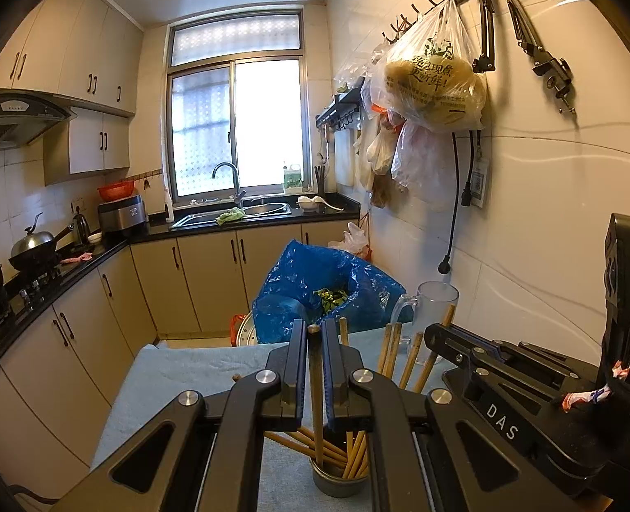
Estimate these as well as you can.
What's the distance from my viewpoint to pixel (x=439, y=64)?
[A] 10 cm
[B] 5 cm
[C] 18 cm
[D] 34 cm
[D]
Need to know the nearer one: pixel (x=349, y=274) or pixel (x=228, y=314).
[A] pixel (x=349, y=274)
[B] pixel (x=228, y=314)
[A]
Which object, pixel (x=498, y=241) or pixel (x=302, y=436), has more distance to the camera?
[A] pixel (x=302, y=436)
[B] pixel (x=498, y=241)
[B]
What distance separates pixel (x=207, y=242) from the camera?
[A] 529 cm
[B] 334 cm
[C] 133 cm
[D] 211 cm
[C]
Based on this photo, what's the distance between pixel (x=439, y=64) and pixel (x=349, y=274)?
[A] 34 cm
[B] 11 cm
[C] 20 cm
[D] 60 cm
[D]
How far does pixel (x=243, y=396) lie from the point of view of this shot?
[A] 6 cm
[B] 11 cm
[A]
